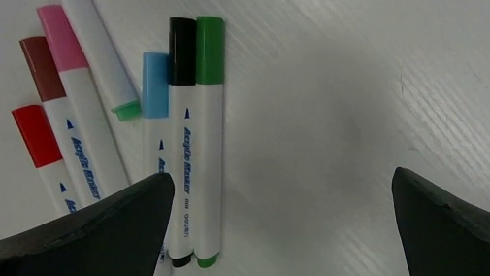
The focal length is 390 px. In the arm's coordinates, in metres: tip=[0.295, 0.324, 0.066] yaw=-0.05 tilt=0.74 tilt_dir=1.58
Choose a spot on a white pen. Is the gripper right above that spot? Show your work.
White pen: pixel (114, 85)
Going straight down, the gripper lands at: (288, 157)
Offset right in the image ≈ -0.083 m
Offset up in the image ≈ 0.036 m
Image right, in the arm's axes = (cos(yaw), sin(yaw)) = (cos(-0.05), sin(-0.05)) = (0.999, -0.050)
Image up, in the arm's axes = (-sin(yaw), cos(yaw)) = (0.050, 0.999)
Move = offset right × image right + offset up × image up = -0.083 × (0.999, -0.050) + 0.036 × (0.050, 0.999) = (-0.081, 0.040) m
Target = tip + move = (0.295, 0.324) + (-0.081, 0.040) = (0.214, 0.364) m
Distance to move = √((-0.081)² + 0.040²) = 0.090 m
Lined up (within 0.02 m)? 0.090 ≥ 0.02, so no
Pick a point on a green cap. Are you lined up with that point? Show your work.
Green cap: pixel (210, 29)
Going straight down, the gripper lands at: (288, 157)
Offset right in the image ≈ -0.035 m
Offset up in the image ≈ 0.061 m
Image right, in the arm's axes = (cos(yaw), sin(yaw)) = (cos(-0.05), sin(-0.05)) = (0.999, -0.050)
Image up, in the arm's axes = (-sin(yaw), cos(yaw)) = (0.050, 0.999)
Move = offset right × image right + offset up × image up = -0.035 × (0.999, -0.050) + 0.061 × (0.050, 0.999) = (-0.032, 0.063) m
Target = tip + move = (0.295, 0.324) + (-0.032, 0.063) = (0.263, 0.387) m
Distance to move = √((-0.032)² + 0.063²) = 0.071 m
Lined up (within 0.02 m)? 0.071 ≥ 0.02, so no
